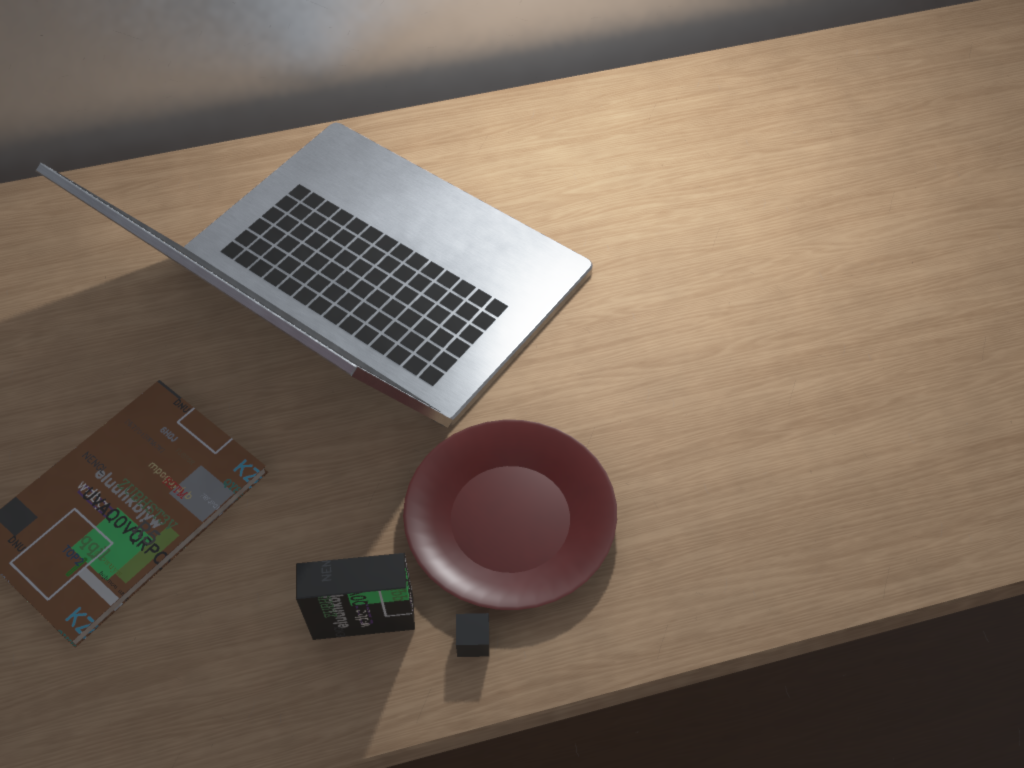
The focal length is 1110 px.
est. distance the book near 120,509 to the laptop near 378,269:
12.6 inches
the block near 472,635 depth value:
32.9 inches
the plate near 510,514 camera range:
36.0 inches
